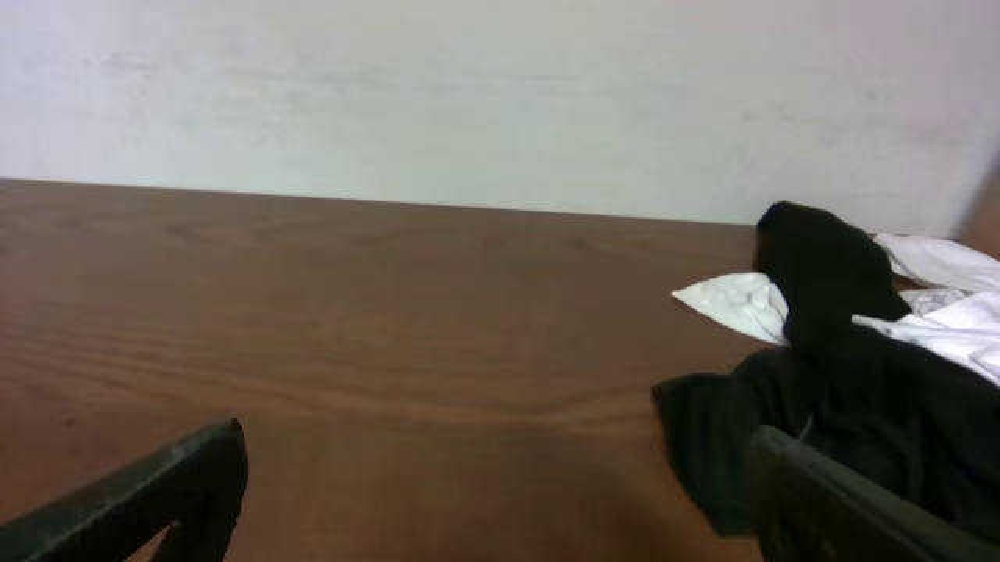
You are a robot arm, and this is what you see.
Question: How far does the hand have to reach forward to get level with the dark garment near (883, 405), in cm? Answer in a sentence.
Answer: The along-axis distance from the fingertips to the dark garment near (883, 405) works out to 16.1 cm.

Question: Need the left-right offset of the dark garment near (883, 405) wrt the fingertips. (Unit: cm) Answer in a sentence.
Answer: Relative to the jaws, the side-to-side position of the dark garment near (883, 405) is 22.1 cm right.

Question: whats the distance gripper tips -> the white garment near (738, 298)
(Unit: cm) Answer in a sentence.
Answer: Distance from the claw tips to the white garment near (738, 298) is estimated at 42.3 cm.

